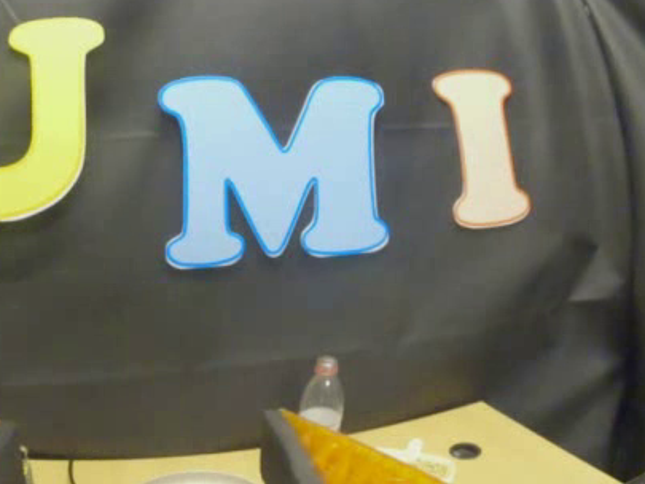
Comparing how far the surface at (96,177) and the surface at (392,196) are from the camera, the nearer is the surface at (96,177).
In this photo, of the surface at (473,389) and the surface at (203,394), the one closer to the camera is the surface at (203,394).
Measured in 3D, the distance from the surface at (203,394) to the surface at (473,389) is 0.539 m.
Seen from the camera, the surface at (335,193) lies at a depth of 0.771 m.
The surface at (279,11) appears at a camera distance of 0.730 m.
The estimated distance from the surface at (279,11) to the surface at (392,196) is 0.373 m.
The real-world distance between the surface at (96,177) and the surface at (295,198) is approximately 0.291 m.
